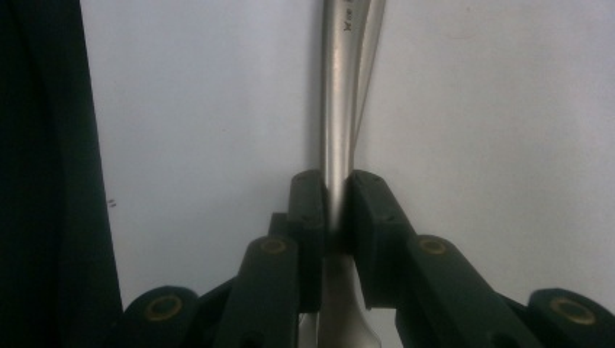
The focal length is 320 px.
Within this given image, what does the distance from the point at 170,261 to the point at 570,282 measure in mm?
147

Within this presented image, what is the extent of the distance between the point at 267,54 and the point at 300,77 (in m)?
0.015

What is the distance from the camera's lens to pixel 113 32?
113 millimetres

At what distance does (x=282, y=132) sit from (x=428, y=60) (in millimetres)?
62

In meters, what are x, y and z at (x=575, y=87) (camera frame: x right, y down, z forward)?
(0.103, -0.033, 0.120)

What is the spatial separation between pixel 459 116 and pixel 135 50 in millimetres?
121

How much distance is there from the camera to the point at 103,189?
0.361 ft

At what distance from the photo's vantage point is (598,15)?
0.122m

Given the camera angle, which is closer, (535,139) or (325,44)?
(325,44)

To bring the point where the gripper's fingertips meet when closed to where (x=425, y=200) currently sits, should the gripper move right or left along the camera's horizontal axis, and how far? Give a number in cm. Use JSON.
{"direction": "right", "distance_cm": 3.5}

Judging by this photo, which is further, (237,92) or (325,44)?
(237,92)

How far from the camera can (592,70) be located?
0.396 ft

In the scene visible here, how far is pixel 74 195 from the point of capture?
109 mm

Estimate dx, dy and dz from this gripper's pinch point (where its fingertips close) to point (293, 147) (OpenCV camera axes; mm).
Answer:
(-14, -16, 1)

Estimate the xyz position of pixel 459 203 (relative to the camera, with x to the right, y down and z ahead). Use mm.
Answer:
(56, 11, 116)

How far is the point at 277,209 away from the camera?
0.112 meters

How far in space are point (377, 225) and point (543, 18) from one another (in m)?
0.116

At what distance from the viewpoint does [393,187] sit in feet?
0.378

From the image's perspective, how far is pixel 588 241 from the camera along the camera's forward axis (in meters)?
0.118

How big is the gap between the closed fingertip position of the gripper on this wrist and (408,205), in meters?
0.029

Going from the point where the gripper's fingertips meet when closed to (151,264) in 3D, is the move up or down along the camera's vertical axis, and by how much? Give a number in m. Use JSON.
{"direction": "down", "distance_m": 0.025}

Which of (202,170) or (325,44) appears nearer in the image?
(325,44)

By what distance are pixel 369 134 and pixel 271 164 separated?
1.46 inches

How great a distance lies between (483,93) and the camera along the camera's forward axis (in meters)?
0.119

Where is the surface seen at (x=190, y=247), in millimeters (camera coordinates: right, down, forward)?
(-41, 26, 110)
